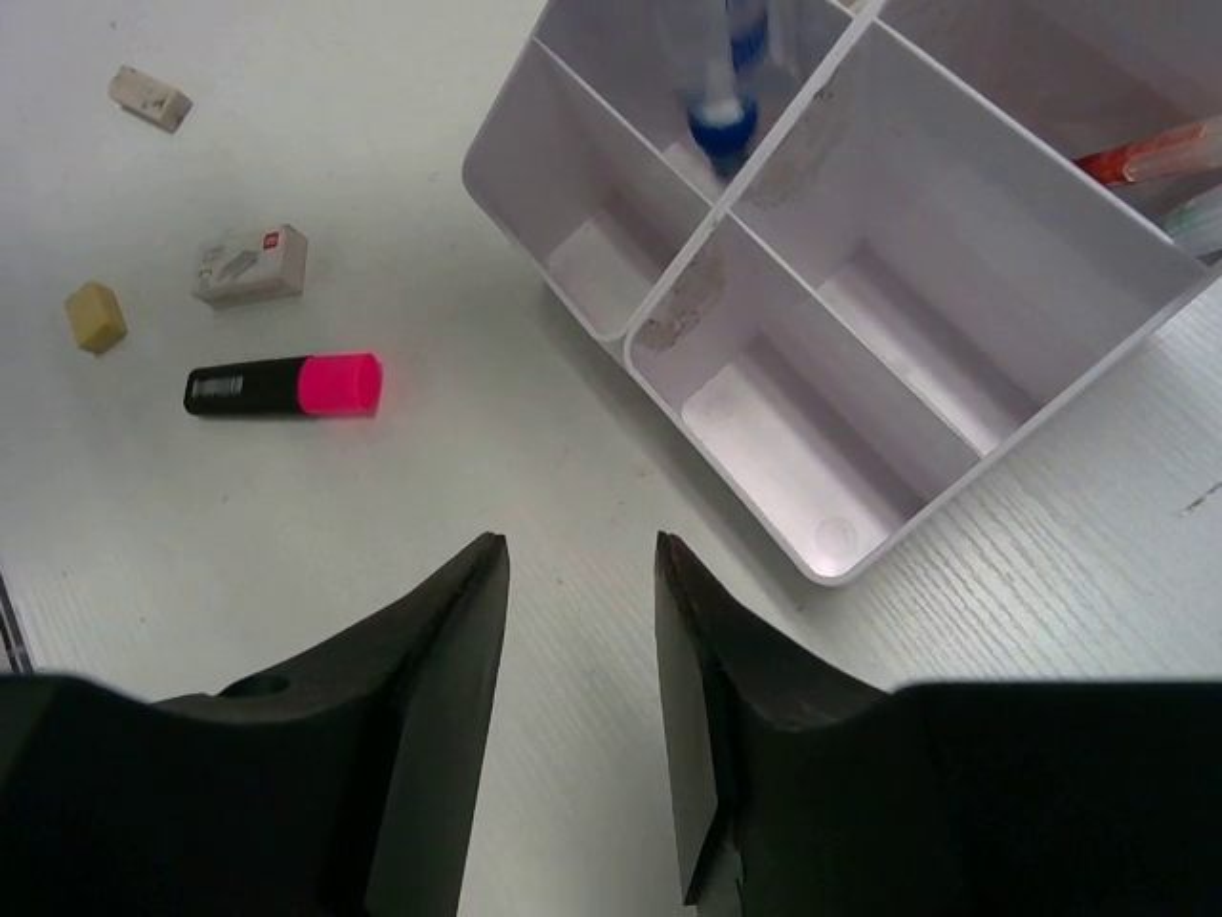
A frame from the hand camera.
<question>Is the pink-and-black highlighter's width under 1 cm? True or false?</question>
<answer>false</answer>
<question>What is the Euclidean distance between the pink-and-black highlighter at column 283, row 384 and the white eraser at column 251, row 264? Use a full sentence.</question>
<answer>distance from the pink-and-black highlighter to the white eraser at column 251, row 264 is roughly 6.9 cm</answer>
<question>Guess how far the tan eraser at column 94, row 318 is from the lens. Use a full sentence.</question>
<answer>Seen from the camera, the tan eraser at column 94, row 318 lies at a depth of 39.0 cm.</answer>
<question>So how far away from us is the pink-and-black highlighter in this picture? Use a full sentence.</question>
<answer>The estimated depth of the pink-and-black highlighter from the camera is 33.6 cm.</answer>
